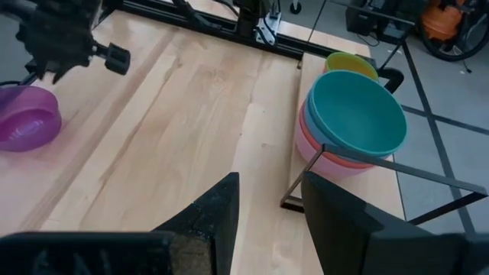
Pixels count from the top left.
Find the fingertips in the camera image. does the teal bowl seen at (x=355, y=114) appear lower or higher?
In the camera image, the teal bowl seen at (x=355, y=114) appears higher than the fingertips.
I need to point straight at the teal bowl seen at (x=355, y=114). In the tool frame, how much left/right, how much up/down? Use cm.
It's 17.5 centimeters right and 5.1 centimeters down in the gripper's frame.
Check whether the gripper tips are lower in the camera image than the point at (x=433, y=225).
No.
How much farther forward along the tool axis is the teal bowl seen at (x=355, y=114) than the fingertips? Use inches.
Approximately 12.2 inches.
